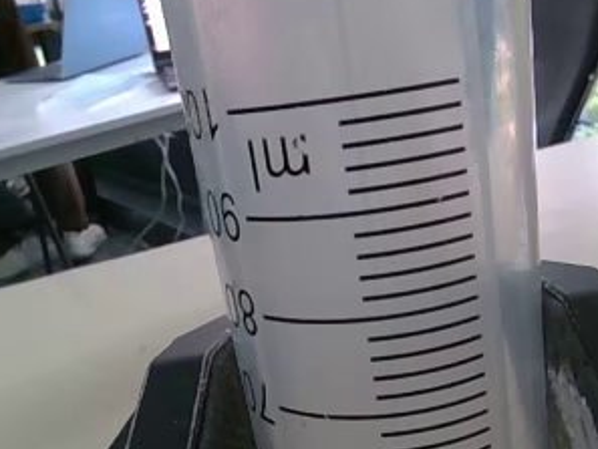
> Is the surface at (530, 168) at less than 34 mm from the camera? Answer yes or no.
no
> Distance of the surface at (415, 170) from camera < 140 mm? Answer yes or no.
yes
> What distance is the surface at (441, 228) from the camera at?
In camera coordinates, the surface at (441, 228) has a depth of 66 mm.
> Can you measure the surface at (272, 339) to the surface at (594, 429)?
The direct distance between the surface at (272, 339) and the surface at (594, 429) works out to 29 mm.
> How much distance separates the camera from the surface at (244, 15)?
The camera sees the surface at (244, 15) at a depth of 65 mm.
